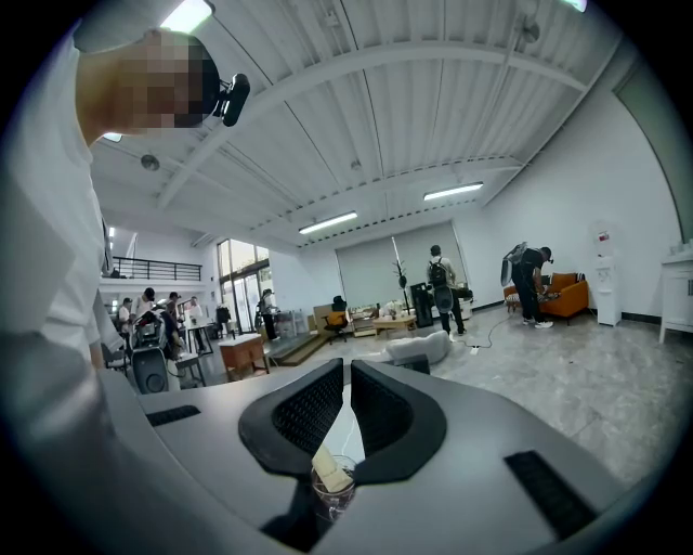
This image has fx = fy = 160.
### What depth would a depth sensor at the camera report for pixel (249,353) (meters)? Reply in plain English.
Looks like 2.26 m.

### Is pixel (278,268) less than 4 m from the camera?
no

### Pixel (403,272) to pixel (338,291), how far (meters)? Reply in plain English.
I get 1.86 m.

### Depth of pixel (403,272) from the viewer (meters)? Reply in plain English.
About 4.30 m.

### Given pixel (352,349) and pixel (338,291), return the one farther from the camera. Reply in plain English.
pixel (338,291)

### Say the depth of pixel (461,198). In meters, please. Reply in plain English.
I'd say 3.45 m.

